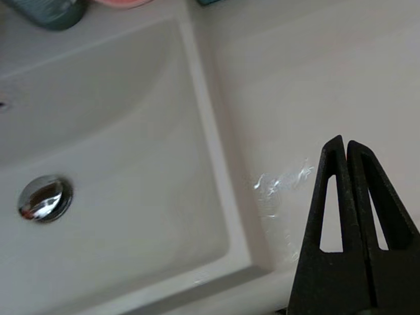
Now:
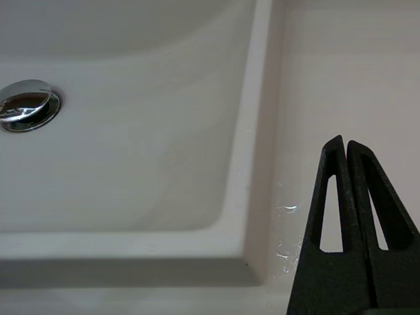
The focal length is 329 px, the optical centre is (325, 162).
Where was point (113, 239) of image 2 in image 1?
[173, 281]
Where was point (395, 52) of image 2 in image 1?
[310, 60]
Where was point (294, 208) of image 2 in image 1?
[274, 212]
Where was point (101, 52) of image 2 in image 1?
[80, 133]
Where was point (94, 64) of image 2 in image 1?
[79, 144]
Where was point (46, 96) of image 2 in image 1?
[56, 184]
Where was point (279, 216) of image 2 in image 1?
[266, 221]
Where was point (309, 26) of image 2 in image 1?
[237, 58]
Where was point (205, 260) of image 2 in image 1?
[230, 273]
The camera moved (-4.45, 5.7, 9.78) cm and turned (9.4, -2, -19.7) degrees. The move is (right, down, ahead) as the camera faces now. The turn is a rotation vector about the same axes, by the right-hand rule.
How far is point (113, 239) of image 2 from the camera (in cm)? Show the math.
Match in image 1: (173, 281)
Lens distortion: small
Without the rotation = (173, 281) rotated by (-9.4, 2, 19.7) degrees = (136, 281)
Shift in y = 281 - 239 = 42 px
Pixels from centre = 281 - 162 = 119 px
Depth = (focal length * move down - pixels from centre * move ahead) / shift = (329 * 5.7 - 119 * 9.78) / 42 = (1875.3 - 1163.82) / 42 = 711.48 / 42 = 16.9 cm
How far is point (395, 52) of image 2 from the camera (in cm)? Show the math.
Match in image 1: (310, 60)
Lens distortion: small
Without the rotation = (310, 60) rotated by (-9.4, 2, 19.7) degrees = (347, 119)
Shift in y = 119 - 52 = 67 px
Pixels from centre = 119 - 162 = -43 px
Depth = (focal length * move down - pixels from centre * move ahead) / shift = (329 * 5.7 - (-43) * 9.78) / 67 = (1875.3 - (-420.54)) / 67 = 2295.84 / 67 = 34.3 cm
